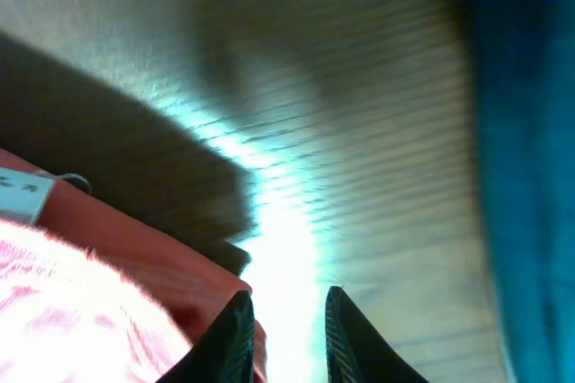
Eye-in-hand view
Gripper needs to go left or right to reach the coral-red cloth located at <58, 322>? Tell me briefly. -> Hmm, left.
How much more must the gripper move forward for its fingers to be level with the coral-red cloth located at <58, 322>? Tell me briefly. -> 38 millimetres forward.
Left or right of the claw is the navy cloth located at <552, 46>? Tell me briefly. -> It's right for the navy cloth located at <552, 46>.
how far ahead of the gripper tips is the navy cloth located at <552, 46> along its axis
Tell me briefly. -> 29 millimetres more.
